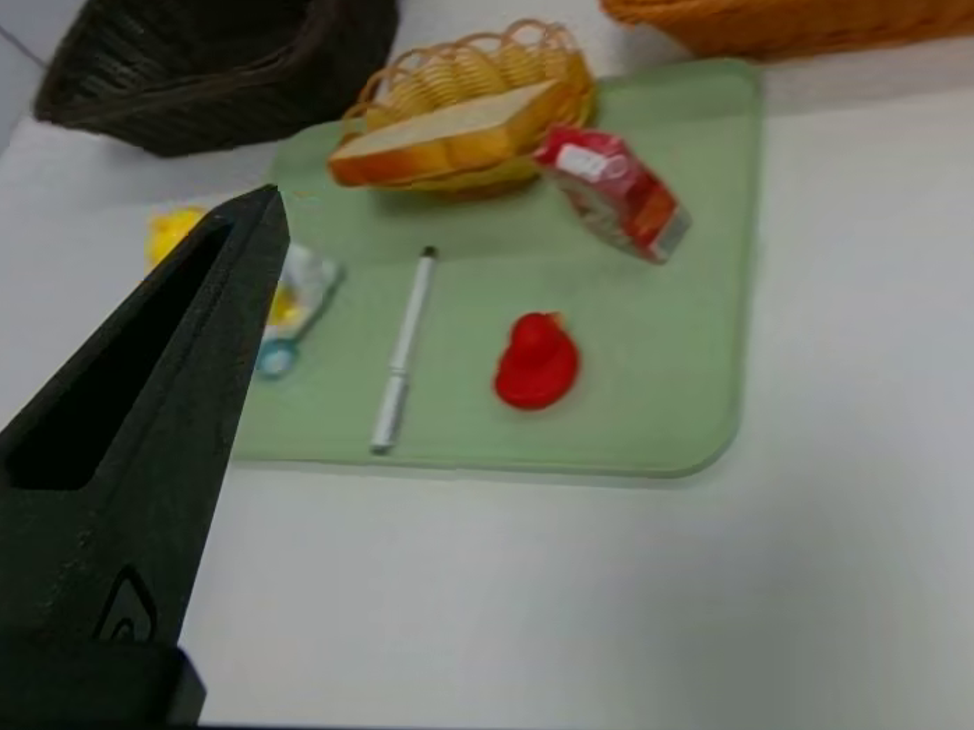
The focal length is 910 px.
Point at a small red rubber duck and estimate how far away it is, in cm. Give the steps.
Location: (536, 370)
Opposite edges: (522, 408), (558, 318)
Size in pixels = sqrt((558 - 522)^2 + (408 - 318)^2) = 97 px
Real size ≈ 5.0 cm
Distance = focal length * real size / size in pixels = 910 * 5.0 / 97 = 46.9 cm
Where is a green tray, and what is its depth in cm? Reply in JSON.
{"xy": [641, 423], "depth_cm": 45.1}
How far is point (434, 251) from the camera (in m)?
0.574
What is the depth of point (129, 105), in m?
0.651
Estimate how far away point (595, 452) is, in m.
0.454
